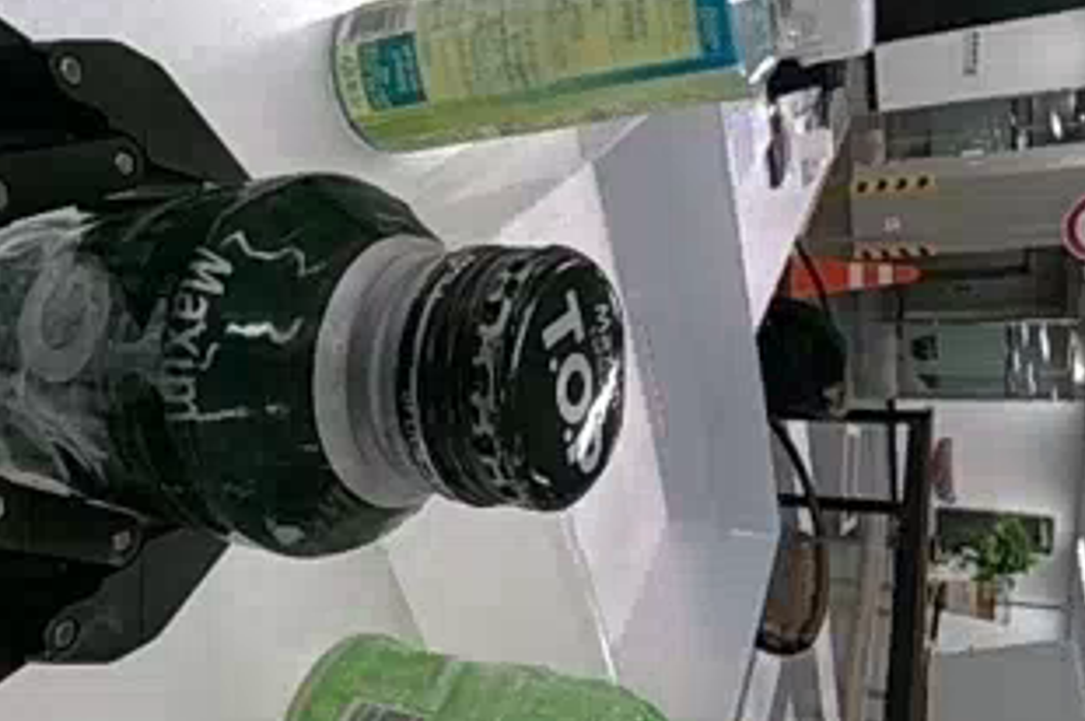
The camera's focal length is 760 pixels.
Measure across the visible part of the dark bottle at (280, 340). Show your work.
True size ≈ 5.1 cm
Edges: (280, 180), (280, 551)
Size in pixels = 551 − 180 = 371 px
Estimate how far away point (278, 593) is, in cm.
24.7
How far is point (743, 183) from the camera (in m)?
1.209
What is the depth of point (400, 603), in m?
0.302
